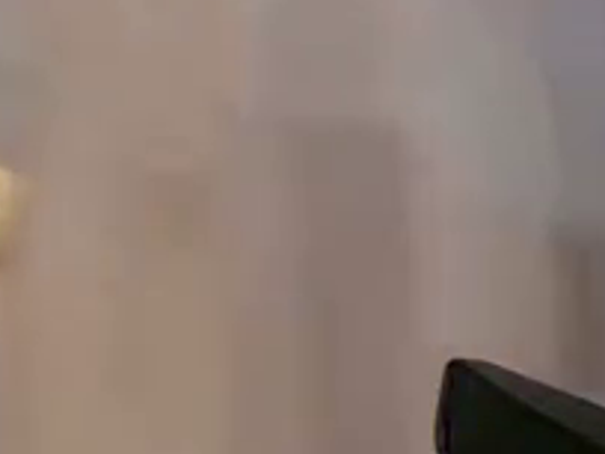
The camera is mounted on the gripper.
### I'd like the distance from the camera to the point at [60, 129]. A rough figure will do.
approximately 21 cm

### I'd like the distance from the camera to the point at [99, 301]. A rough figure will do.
approximately 20 cm

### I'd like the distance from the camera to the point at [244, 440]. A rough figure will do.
approximately 21 cm

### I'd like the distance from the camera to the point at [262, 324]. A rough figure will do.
approximately 21 cm

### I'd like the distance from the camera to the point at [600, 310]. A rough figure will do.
approximately 23 cm

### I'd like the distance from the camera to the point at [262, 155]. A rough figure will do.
approximately 22 cm

